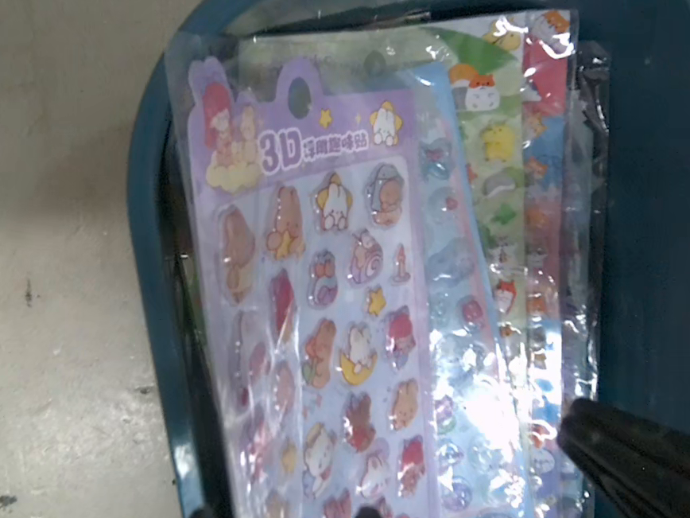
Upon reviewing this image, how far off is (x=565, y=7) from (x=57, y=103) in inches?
6.25

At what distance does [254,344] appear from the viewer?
0.406ft

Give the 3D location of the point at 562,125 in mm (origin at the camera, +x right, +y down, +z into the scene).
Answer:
(72, -43, 187)

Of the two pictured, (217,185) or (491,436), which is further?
(491,436)

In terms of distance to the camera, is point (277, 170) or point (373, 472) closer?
point (277, 170)

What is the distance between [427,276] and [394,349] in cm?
2.5

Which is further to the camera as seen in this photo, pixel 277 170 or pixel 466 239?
pixel 466 239

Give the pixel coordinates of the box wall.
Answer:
[149, 227]

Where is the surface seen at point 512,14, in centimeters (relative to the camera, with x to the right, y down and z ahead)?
(5.2, -7.3, 17.2)

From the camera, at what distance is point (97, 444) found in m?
0.175

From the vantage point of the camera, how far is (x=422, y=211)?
0.174 m

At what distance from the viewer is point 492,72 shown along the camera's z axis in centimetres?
17.4

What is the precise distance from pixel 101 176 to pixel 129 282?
1.31 inches

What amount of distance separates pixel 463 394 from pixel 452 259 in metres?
0.046

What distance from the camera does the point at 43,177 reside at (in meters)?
0.152

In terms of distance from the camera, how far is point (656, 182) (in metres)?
0.186

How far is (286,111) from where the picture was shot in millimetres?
136

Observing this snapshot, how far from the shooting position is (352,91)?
15.3cm

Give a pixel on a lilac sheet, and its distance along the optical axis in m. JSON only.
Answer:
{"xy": [335, 302], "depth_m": 0.157}
